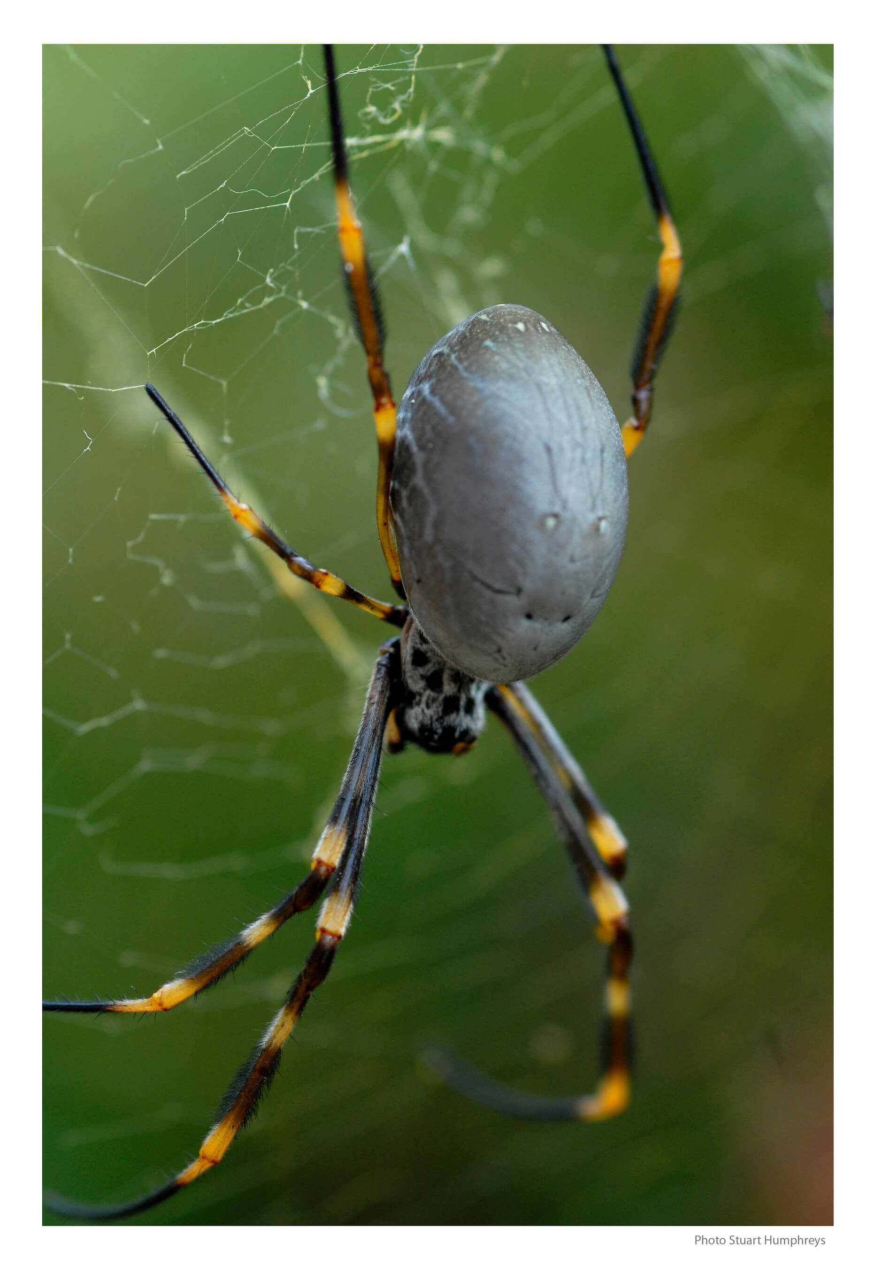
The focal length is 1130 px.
[request] How far is it from pixel [562, 390] over to the spider at [465, 628] (millimetres)? Leave out the unit.
[reply] 16
[request] For pixel [149, 215] and the spider at [465, 628], whose distance to the camera is larger?
[reply] pixel [149, 215]
[request] What is the depth value of pixel [562, 390] (millimetres)? Leave out the unit.
[reply] 72
[request] What is the depth value of pixel [97, 400] (millimetres)? Leave out the unit.
[reply] 90
[request] How far is pixel [149, 215] away from pixel [97, 400] (millimetres)? Leave out the unit.
[reply] 20
[request] What's the range from the camera to pixel [83, 224] (millimetres)? Leave out the unit.
[reply] 104
